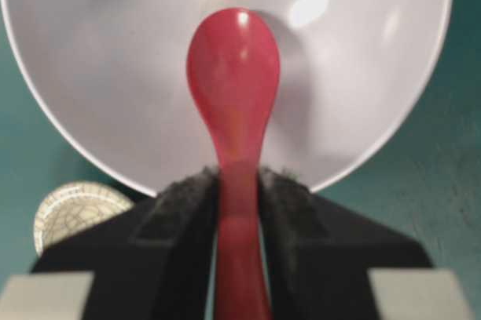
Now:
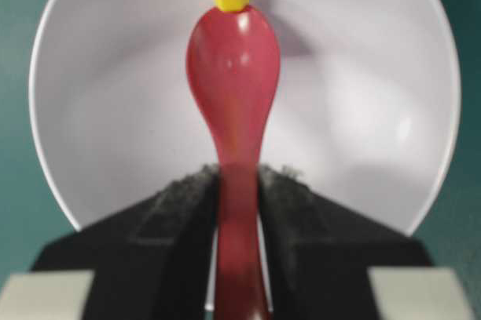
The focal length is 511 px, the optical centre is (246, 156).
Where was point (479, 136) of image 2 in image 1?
[472, 33]
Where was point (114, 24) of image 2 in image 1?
out of view
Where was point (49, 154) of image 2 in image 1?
[24, 51]
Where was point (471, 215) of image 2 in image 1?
[460, 115]
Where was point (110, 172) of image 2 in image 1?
[90, 73]
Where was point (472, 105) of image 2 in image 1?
out of view
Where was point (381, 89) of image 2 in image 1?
out of view
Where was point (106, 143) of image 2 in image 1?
[85, 42]
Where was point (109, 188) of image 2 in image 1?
[90, 89]
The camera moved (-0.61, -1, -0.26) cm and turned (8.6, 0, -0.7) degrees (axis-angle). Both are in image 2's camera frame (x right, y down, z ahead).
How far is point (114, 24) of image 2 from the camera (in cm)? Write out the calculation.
Match in image 1: out of view, so can't triangulate
Estimated depth ≈ 20.1 cm
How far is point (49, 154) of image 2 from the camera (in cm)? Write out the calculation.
Match in image 1: (24, 51)
Lens distortion: small
Without the rotation = (24, 51) rotated by (-8.6, 0, 0.7) degrees = (29, 126)
Disparity in y = 126 − 154 = -28 px
Pixels from centre = 126 − 156 = -30 px
Depth = (focal length × move down − pixels from centre × move ahead) ÷ disparity = (511 × (-1) − (-30) × (-0.26)) ÷ (-28) = (-511 − 7.8) ÷ (-28) = -518.8 ÷ (-28) = 18.5 cm
